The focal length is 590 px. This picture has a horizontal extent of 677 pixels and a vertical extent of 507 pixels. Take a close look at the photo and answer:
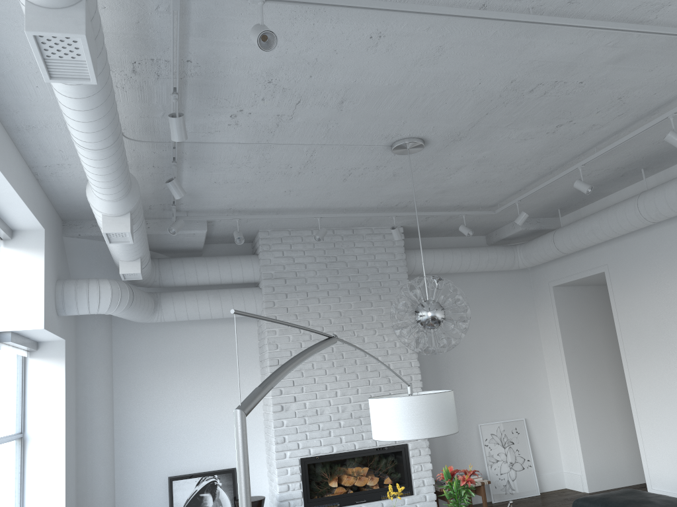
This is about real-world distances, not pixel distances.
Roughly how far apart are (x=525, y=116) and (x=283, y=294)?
3.15 m

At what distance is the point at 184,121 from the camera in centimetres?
309

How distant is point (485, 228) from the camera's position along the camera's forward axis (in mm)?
7268

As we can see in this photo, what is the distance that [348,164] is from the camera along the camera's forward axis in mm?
4645

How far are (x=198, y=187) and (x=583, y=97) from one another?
2.97 m

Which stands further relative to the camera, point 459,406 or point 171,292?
point 459,406

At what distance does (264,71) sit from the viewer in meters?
3.15

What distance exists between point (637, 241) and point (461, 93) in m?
3.39

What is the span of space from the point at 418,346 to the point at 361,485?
248 cm

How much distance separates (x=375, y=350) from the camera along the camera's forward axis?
6.32 meters

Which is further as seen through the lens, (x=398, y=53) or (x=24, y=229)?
(x=24, y=229)

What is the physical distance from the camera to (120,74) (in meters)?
3.03

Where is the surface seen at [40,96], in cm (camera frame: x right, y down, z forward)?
(-161, -85, 317)

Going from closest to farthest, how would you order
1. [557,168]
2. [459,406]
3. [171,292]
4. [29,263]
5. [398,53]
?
[398,53] → [29,263] → [557,168] → [171,292] → [459,406]

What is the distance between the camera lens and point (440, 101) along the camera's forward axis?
371 cm

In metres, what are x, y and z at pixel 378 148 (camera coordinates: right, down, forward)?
(0.30, -0.78, 4.38)

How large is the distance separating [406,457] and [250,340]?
6.90 ft

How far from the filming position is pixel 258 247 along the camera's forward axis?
6420 millimetres

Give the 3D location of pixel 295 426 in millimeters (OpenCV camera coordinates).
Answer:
(-438, 1747, 5923)

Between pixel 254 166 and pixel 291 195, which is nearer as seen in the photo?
pixel 254 166

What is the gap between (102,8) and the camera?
2517mm

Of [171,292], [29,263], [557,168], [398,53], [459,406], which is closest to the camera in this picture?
[398,53]

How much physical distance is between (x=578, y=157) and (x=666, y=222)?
1.34m
